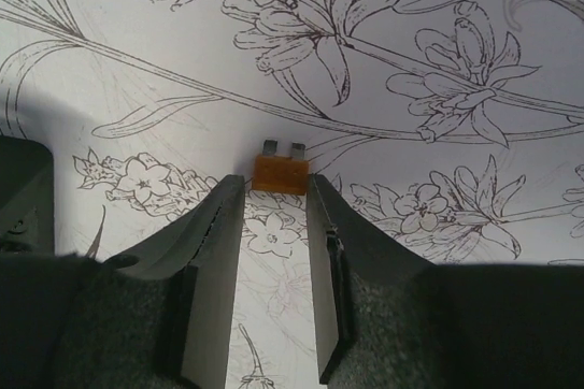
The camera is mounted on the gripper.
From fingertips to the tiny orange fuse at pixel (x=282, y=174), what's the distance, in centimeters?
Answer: About 0.8 cm.
